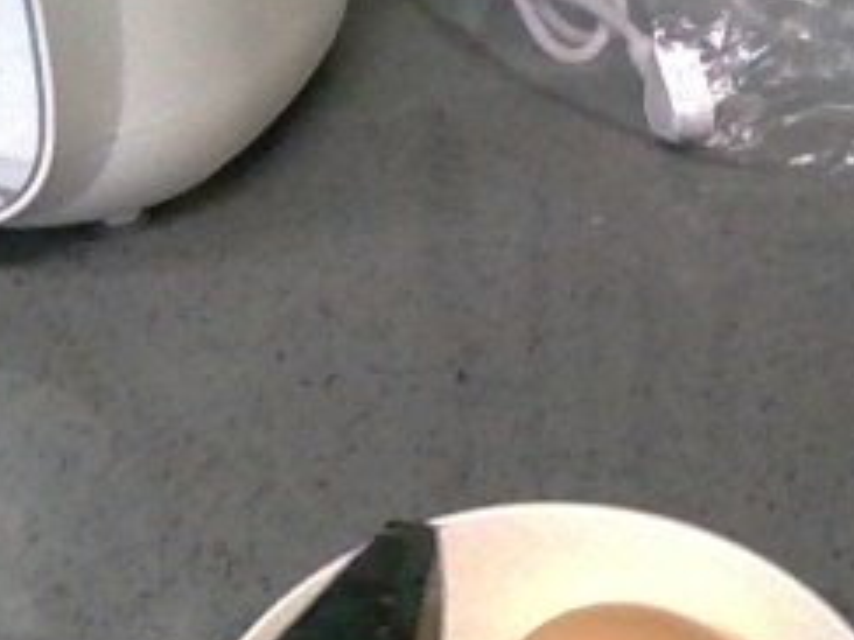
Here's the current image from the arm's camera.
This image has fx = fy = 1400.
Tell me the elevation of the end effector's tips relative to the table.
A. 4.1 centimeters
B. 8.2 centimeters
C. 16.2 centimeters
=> C.
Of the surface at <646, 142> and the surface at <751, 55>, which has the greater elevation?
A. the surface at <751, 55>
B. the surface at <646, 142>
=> A.
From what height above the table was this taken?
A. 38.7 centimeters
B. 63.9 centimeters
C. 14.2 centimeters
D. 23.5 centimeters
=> D.
